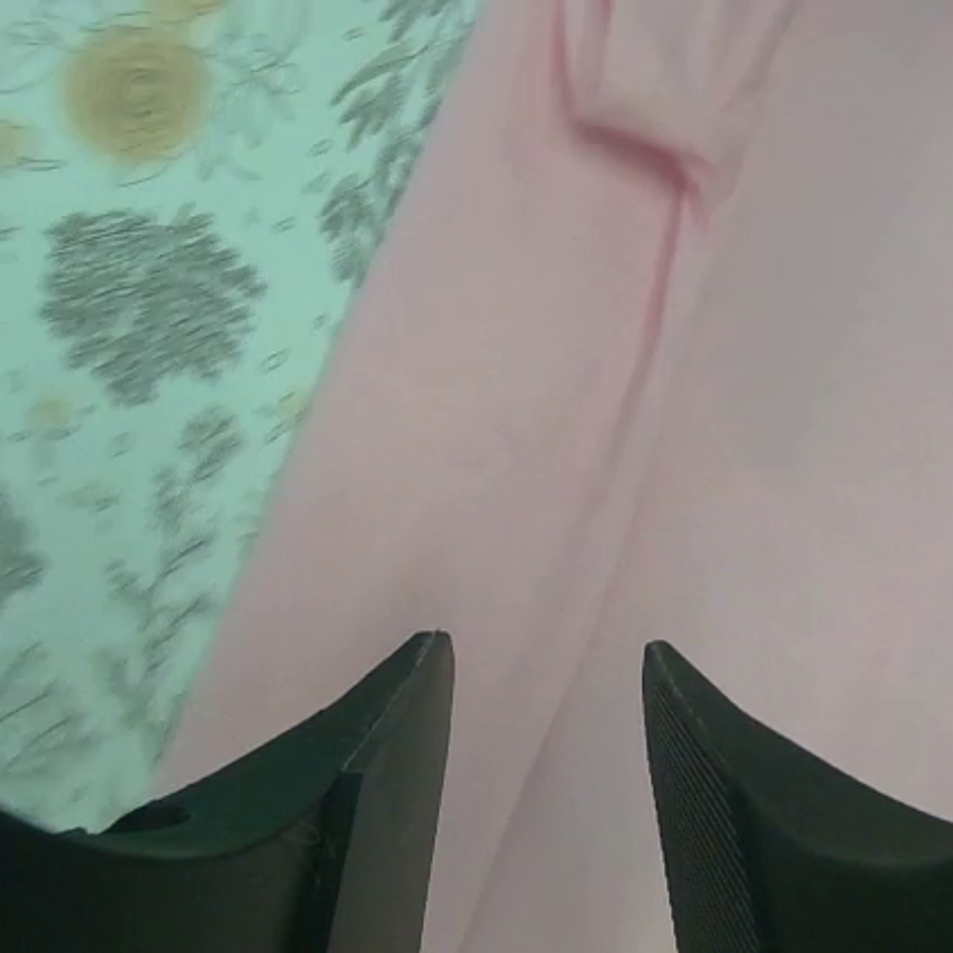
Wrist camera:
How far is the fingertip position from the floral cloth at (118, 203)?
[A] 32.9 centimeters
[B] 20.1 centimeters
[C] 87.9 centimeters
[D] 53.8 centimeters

[B] 20.1 centimeters

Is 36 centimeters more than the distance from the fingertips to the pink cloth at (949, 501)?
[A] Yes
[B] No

[A] Yes

